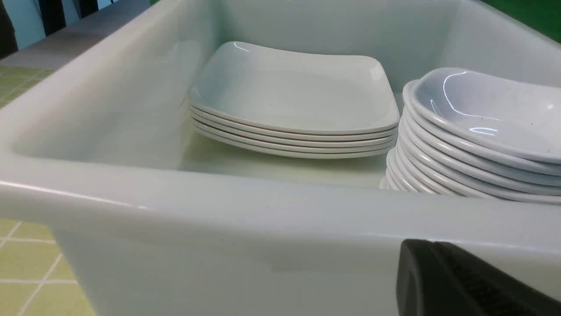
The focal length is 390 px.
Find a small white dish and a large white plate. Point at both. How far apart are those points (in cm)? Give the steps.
Small white dish: pixel (273, 89), depth ≈ 49.1 cm
Large white plate: pixel (261, 137), depth ≈ 39.3 cm
Difference across the image ≈ 6.7 cm
Depth difference = 49.1 − 39.3 = 9.8 cm
Distance = √(difference across the image² + depth difference²) = √(6.7² + 9.8²) = 11.9 cm
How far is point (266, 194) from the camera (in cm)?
14.8
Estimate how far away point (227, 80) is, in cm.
48.2
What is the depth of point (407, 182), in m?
0.253
